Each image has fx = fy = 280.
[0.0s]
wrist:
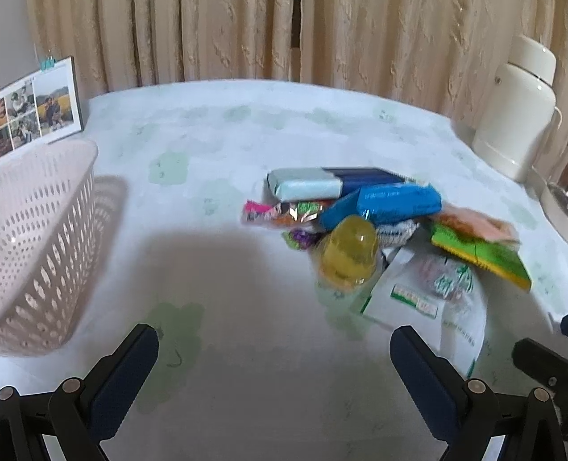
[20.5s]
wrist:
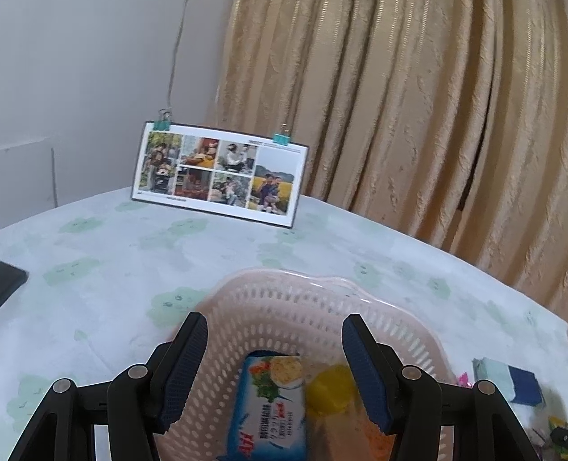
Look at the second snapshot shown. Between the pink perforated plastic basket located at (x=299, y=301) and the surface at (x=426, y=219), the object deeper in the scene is the surface at (x=426, y=219).
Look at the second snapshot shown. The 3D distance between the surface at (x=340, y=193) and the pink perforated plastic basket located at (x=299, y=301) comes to 77.3 cm.
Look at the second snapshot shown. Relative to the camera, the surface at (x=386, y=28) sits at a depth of 67.9 cm.
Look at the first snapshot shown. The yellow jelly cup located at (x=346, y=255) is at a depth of 15.1 cm.
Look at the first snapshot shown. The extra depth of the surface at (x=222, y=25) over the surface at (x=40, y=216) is 53.1 cm.
